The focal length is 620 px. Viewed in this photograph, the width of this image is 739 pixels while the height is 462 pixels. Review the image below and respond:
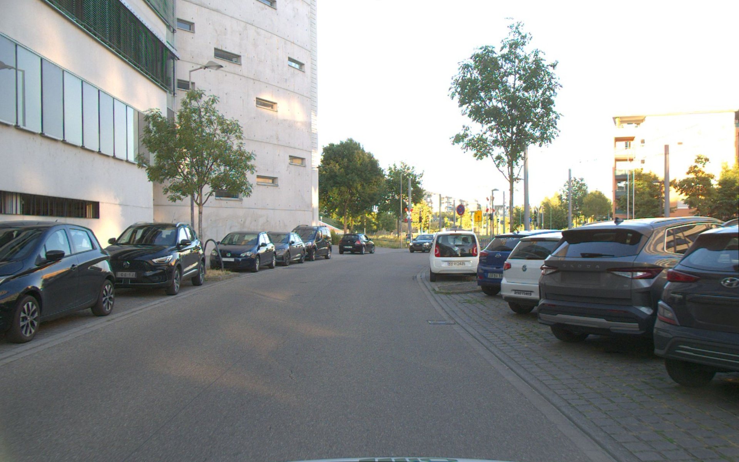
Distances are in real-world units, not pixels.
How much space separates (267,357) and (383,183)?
60.6 m

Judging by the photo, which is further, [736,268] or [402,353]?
[402,353]

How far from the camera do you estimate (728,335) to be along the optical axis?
514cm

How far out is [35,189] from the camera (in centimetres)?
1813

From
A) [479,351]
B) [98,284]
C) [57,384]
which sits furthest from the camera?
[98,284]

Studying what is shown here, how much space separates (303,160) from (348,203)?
2544 centimetres

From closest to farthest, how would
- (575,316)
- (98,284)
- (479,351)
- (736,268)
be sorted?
1. (736,268)
2. (575,316)
3. (479,351)
4. (98,284)

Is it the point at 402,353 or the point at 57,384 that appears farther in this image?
the point at 402,353

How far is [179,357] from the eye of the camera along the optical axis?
7614 mm

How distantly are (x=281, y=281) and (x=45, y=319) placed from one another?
10.5m

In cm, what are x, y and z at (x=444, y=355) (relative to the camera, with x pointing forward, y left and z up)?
(808, -90, -160)

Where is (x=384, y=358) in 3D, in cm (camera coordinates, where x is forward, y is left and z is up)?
(770, -11, -155)

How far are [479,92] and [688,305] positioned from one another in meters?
12.6

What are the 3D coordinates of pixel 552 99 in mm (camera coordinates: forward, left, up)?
(17059, -4860, 3354)

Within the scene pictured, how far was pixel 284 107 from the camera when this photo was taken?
40992 mm

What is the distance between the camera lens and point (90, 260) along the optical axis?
1003cm

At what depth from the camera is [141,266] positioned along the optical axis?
44.7 feet

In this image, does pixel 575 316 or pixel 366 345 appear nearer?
pixel 575 316

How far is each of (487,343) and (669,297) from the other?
329 centimetres

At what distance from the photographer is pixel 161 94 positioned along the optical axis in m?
29.7

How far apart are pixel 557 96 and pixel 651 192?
57982 mm

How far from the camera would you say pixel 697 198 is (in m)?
41.1

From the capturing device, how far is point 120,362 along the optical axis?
7.40 metres
